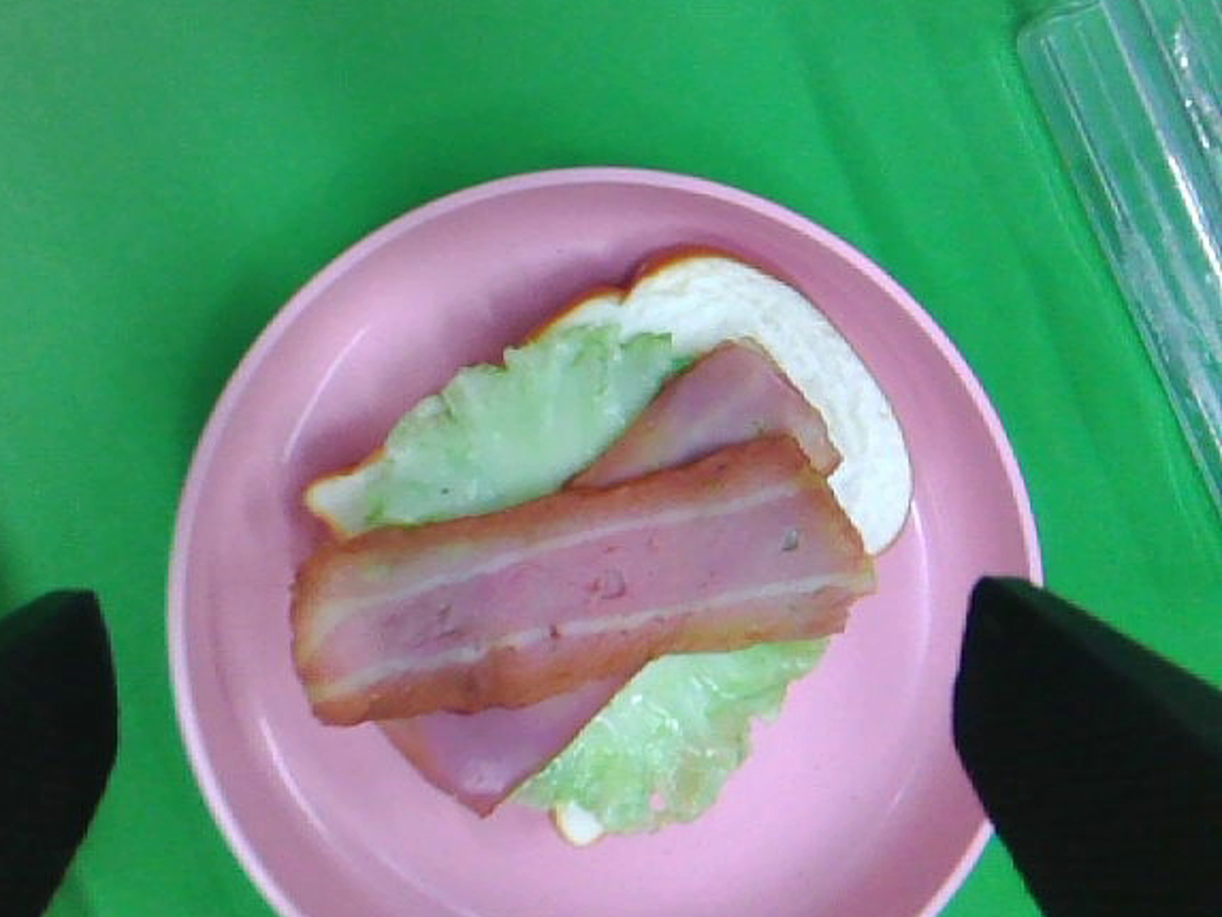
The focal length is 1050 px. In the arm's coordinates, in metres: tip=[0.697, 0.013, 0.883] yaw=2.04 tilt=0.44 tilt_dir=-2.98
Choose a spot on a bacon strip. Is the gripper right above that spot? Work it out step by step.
Bacon strip: at (732, 551)
Going straight down, the gripper lands at: (445, 547)
Offset right in the image ≈ 0.068 m
Offset up in the image ≈ -0.001 m
Image right, in the arm's axes = (cos(yaw), sin(yaw)) = (cos(2.04), sin(2.04)) = (-0.452, 0.892)
Image up, in the arm's axes = (-sin(yaw), cos(yaw)) = (-0.892, -0.452)
Move = offset right × image right + offset up × image up = 0.068 × (-0.452, 0.892) + (-0.001) × (-0.892, -0.452) = (-0.030, 0.061) m
New position = tip + move = (0.697, 0.013) + (-0.030, 0.061) = (0.667, 0.074) m
Length of the move = √((-0.030)² + 0.061²) = 0.068 m
Lined up (within 0.02 m)? 0.068 ≥ 0.02, so no
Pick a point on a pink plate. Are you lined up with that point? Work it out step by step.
Pink plate: at (849, 828)
Going straight down, the gripper lands at: (445, 547)
Offset right in the image ≈ 0.108 m
Offset up in the image ≈ -0.074 m
Image right, in the arm's axes = (cos(yaw), sin(yaw)) = (cos(2.04), sin(2.04)) = (-0.452, 0.892)
Image up, in the arm's axes = (-sin(yaw), cos(yaw)) = (-0.892, -0.452)
Move = offset right × image right + offset up × image up = 0.108 × (-0.452, 0.892) + (-0.074) × (-0.892, -0.452) = (0.017, 0.130) m
New position = tip + move = (0.697, 0.013) + (0.017, 0.130) = (0.714, 0.143) m
Length of the move = √(0.017² + 0.130²) = 0.131 m
Lined up (within 0.02 m)? 0.131 ≥ 0.02, so no
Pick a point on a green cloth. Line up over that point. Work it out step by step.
Green cloth: at (129, 124)
Going straight down, the gripper lands at: (445, 547)
Offset right in the image ≈ -0.081 m
Offset up in the image ≈ 0.105 m
Image right, in the arm's axes = (cos(yaw), sin(yaw)) = (cos(2.04), sin(2.04)) = (-0.452, 0.892)
Image up, in the arm's axes = (-sin(yaw), cos(yaw)) = (-0.892, -0.452)
Move = offset right × image right + offset up × image up = -0.081 × (-0.452, 0.892) + 0.105 × (-0.892, -0.452) = (-0.057, -0.120) m
New position = tip + move = (0.697, 0.013) + (-0.057, -0.120) = (0.640, -0.107) m
Length of the move = √((-0.057)² + (-0.120)²) = 0.133 m
Lined up to begin with (within 0.02 m)? 0.133 ≥ 0.02, so no
